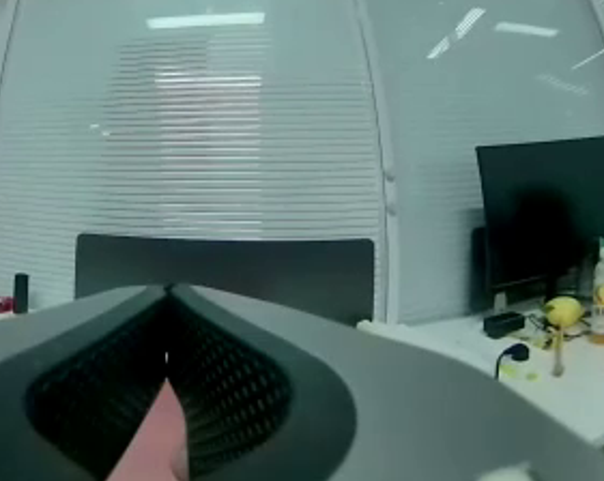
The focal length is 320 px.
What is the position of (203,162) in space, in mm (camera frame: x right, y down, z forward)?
(-262, -208, 854)

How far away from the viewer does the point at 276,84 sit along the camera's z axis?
876 mm

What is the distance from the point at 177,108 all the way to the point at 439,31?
35.22 inches

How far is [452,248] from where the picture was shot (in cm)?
102.5

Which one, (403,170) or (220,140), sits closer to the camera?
(220,140)

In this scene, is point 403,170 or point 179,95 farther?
point 403,170

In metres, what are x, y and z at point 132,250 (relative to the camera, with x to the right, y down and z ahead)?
(-0.435, 0.046, 0.803)

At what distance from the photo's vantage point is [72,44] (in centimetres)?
72.7

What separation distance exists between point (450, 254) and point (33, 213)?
4.076ft

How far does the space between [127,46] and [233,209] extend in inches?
23.98

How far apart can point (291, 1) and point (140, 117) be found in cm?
60.9

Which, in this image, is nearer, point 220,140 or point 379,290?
point 220,140

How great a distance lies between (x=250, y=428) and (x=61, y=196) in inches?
38.51

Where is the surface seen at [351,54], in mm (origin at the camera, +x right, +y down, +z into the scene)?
(181, -533, 914)

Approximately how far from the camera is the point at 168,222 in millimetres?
851

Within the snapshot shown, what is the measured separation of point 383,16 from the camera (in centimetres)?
92.9

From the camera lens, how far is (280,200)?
90.6 centimetres

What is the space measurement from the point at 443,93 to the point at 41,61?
4.333 ft

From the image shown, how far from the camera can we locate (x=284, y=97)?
34.76 inches

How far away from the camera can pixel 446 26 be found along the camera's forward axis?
3.206 feet

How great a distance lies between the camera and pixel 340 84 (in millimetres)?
913
